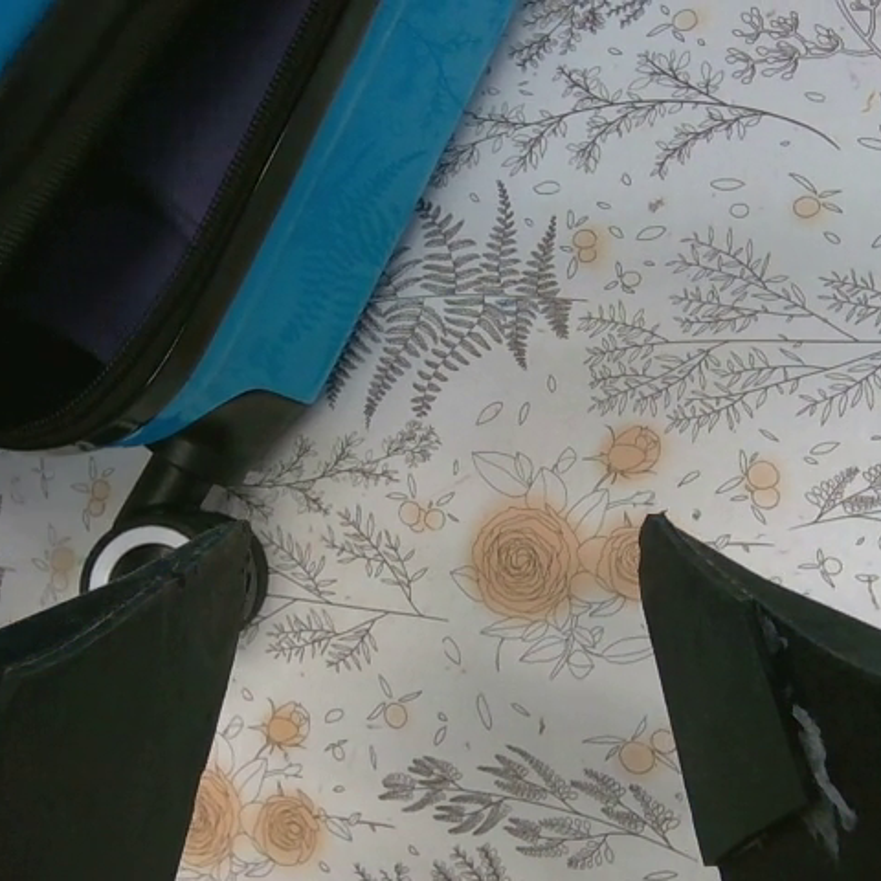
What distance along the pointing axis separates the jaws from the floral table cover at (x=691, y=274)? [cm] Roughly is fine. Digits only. 14
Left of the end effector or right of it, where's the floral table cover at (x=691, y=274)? right
